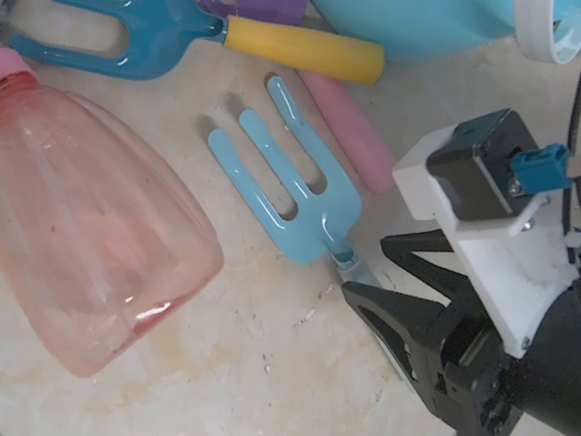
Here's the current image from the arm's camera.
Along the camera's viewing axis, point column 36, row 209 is 169 mm out.
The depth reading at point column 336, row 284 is 332 mm.
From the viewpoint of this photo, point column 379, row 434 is 348 mm away.
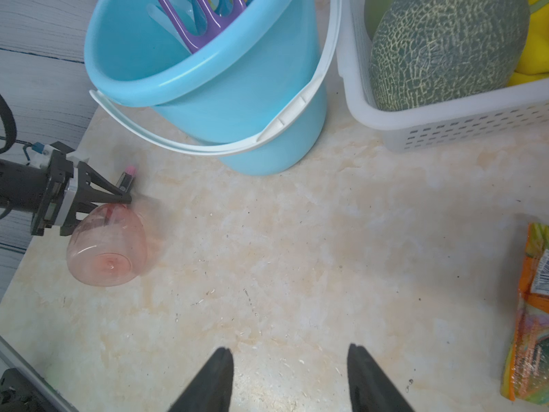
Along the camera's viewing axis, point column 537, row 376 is 147 mm out.
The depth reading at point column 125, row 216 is 345 mm.
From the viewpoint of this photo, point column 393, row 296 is 218 mm away.
